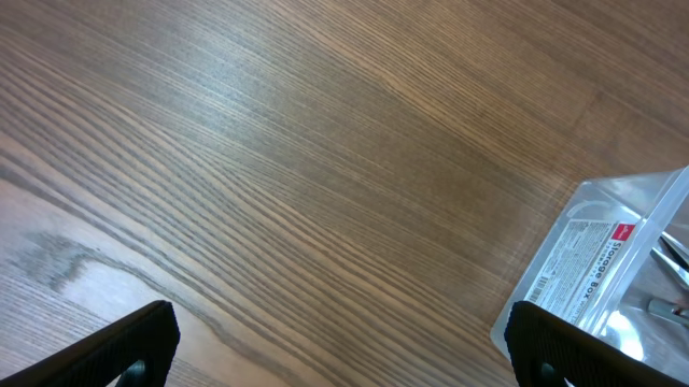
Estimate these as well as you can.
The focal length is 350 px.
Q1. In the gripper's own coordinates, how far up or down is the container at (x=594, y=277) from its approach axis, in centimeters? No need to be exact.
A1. 7 cm down

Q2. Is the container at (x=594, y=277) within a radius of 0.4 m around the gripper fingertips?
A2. yes

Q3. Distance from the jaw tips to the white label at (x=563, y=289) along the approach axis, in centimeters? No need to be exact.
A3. 12 cm

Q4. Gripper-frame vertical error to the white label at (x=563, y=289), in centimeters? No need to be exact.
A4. 9 cm down

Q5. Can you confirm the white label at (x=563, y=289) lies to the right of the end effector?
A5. yes

